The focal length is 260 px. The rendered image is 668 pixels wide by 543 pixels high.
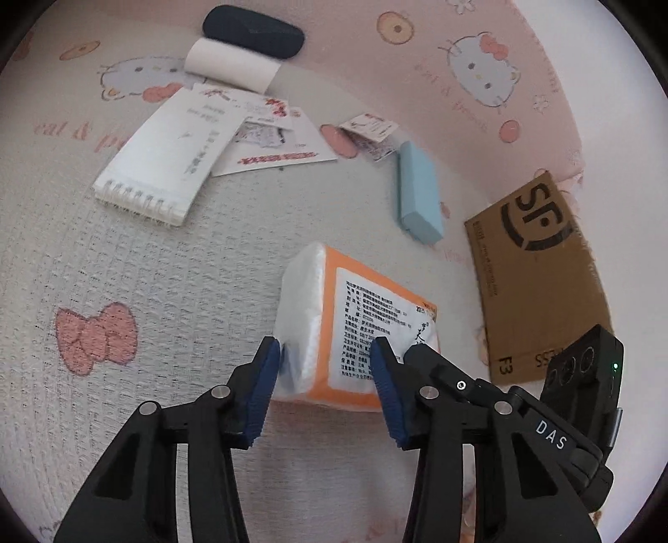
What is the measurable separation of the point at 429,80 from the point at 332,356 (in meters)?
0.489

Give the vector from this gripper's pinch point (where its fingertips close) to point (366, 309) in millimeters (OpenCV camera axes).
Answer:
(20, -18, 3)

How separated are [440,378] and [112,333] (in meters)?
0.177

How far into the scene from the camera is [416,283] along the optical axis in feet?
0.853

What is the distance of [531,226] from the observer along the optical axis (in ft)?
0.952

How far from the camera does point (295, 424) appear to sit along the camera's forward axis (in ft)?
0.456

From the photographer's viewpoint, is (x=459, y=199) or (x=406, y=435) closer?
(x=406, y=435)

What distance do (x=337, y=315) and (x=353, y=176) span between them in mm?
193

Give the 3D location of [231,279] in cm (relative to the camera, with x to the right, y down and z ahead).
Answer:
(-6.0, 0.1, 15.0)

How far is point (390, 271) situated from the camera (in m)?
0.240

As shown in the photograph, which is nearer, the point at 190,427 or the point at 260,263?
the point at 190,427

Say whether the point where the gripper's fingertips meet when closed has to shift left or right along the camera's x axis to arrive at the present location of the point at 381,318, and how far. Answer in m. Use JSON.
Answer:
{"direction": "right", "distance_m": 0.029}

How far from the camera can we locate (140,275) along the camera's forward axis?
11.7 cm

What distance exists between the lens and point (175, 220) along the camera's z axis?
0.435 feet

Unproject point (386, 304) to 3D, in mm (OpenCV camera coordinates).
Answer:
(33, 15, 145)

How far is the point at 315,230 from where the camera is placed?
204 mm

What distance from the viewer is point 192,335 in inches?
4.93

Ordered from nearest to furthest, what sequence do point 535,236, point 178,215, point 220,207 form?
point 178,215, point 220,207, point 535,236

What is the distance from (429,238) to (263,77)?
0.859 ft

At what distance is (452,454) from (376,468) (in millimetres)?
146

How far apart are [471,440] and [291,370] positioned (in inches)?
3.13

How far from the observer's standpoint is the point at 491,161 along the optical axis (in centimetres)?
47.4

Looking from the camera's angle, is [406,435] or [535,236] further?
[535,236]

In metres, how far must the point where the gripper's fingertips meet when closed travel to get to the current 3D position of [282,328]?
0.025

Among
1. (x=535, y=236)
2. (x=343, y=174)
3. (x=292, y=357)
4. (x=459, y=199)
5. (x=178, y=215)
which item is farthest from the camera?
(x=459, y=199)

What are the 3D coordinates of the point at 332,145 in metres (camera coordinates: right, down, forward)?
(0.004, -0.149, 0.261)

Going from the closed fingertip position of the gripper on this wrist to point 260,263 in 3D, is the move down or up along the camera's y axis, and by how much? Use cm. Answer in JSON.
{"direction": "up", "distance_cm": 4.4}
